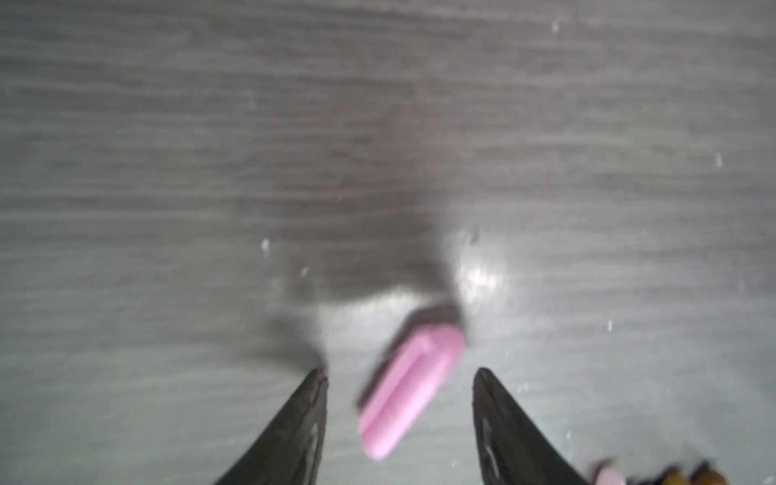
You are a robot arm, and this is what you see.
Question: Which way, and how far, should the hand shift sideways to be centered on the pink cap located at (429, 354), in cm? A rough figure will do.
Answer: right 1

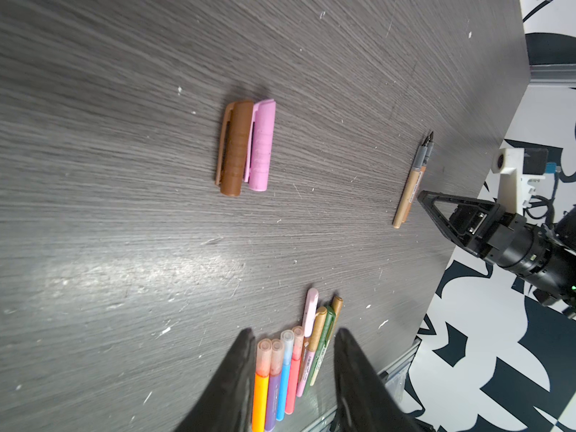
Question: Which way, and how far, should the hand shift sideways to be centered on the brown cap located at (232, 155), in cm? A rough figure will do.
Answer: left 4

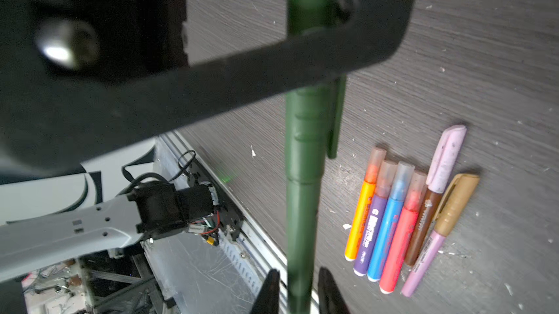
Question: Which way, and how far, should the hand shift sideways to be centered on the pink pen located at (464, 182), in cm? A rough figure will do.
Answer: right 14

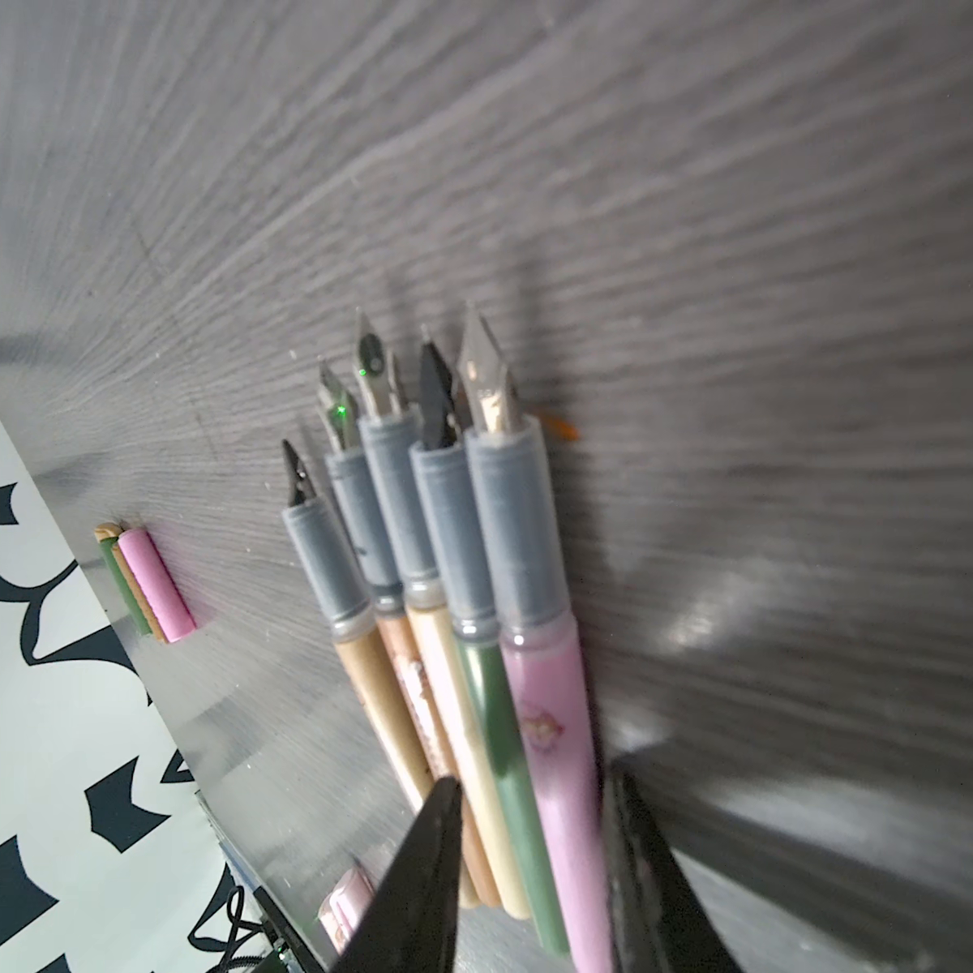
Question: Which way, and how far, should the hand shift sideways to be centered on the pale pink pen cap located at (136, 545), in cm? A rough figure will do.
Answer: left 20

